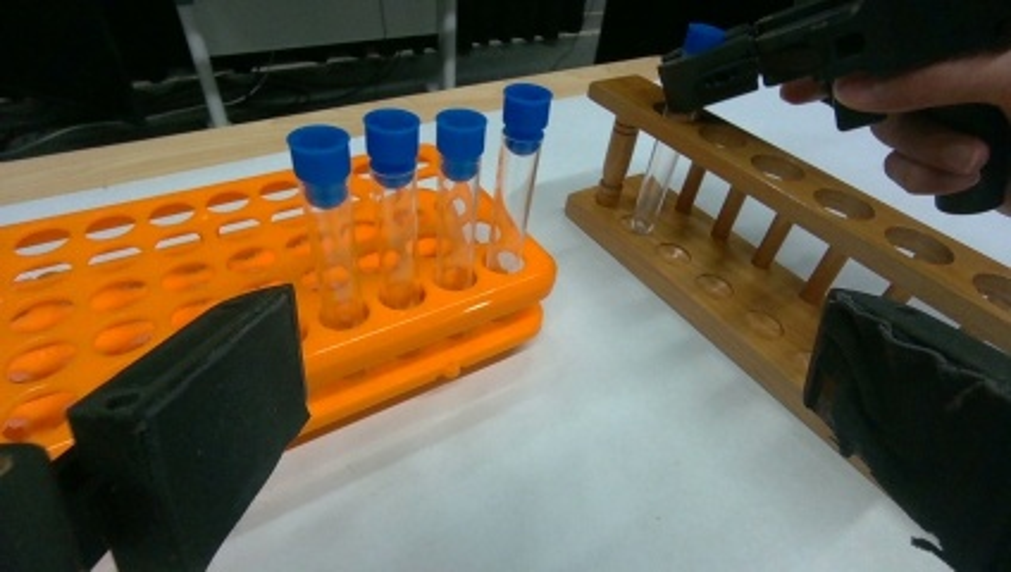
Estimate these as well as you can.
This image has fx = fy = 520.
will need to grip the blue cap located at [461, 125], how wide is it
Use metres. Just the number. 0.014
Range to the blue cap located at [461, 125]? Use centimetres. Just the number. 16.1
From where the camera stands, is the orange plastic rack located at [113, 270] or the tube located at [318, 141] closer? tube
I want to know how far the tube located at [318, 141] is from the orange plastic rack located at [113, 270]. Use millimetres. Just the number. 115
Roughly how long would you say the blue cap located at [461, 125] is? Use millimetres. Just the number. 22
